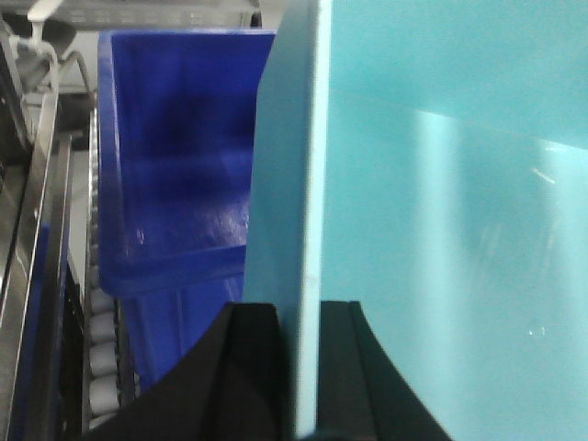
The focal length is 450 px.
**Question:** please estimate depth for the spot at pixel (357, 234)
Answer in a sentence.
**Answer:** That's 20.4 cm.

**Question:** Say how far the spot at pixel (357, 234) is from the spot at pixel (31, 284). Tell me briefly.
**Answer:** Roughly 38.7 cm in a straight line.

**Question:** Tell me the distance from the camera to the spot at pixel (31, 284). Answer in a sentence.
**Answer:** The camera is 45.7 cm from the spot at pixel (31, 284).

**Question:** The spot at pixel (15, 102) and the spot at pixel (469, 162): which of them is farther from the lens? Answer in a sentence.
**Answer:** It's the spot at pixel (15, 102).

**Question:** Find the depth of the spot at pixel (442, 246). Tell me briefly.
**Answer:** Close to 21.4 cm.

